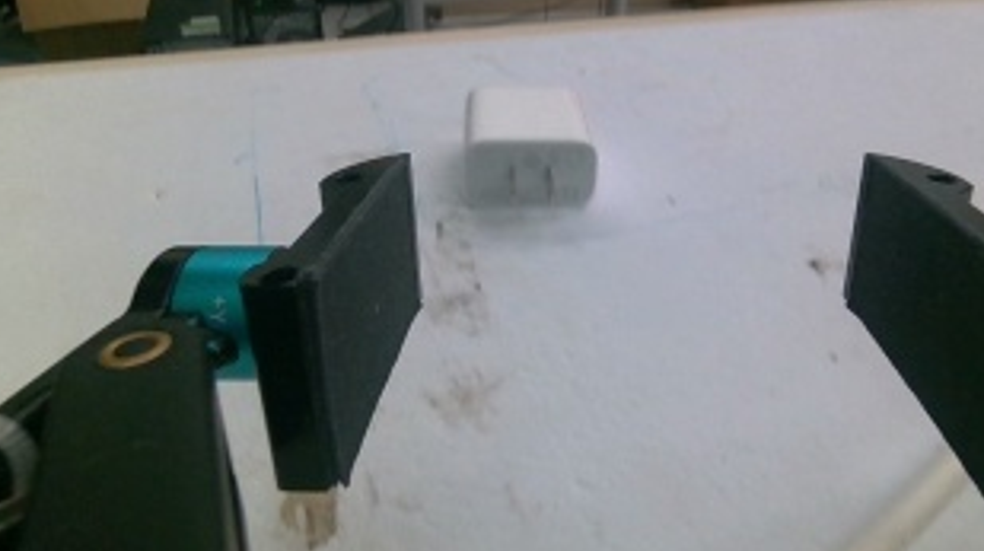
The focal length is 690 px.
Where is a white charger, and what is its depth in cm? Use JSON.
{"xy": [530, 138], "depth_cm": 23.7}
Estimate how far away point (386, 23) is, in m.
2.33
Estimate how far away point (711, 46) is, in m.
0.42
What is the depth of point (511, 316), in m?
0.20
